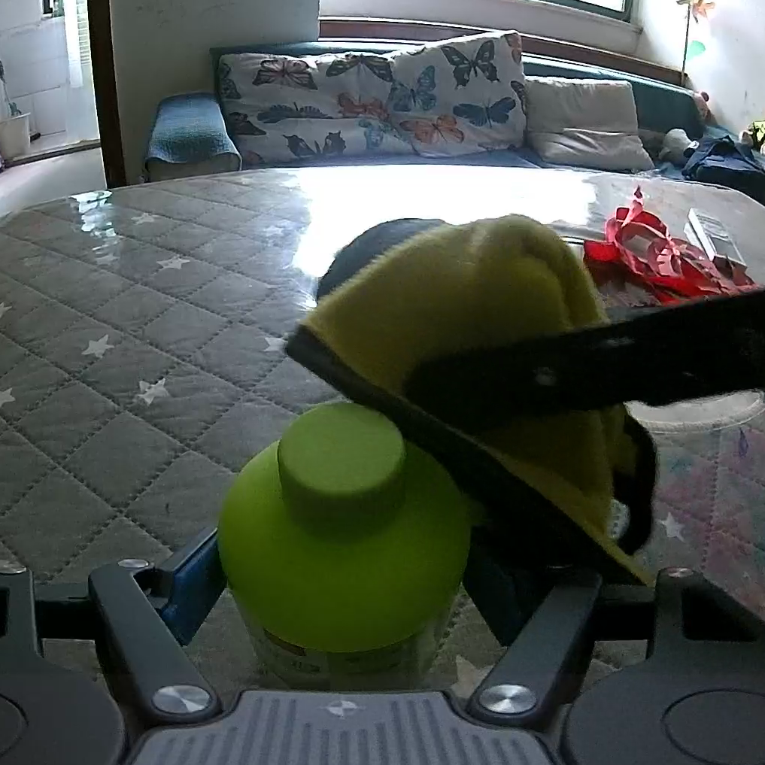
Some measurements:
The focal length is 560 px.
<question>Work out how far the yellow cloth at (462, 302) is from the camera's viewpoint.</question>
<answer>Roughly 0.140 m.</answer>
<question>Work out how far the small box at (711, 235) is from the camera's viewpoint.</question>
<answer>Roughly 0.545 m.</answer>
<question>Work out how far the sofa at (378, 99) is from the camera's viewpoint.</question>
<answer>Roughly 1.707 m.</answer>
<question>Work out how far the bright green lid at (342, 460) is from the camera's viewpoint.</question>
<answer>Roughly 0.111 m.</answer>
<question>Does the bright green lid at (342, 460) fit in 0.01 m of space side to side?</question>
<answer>No</answer>
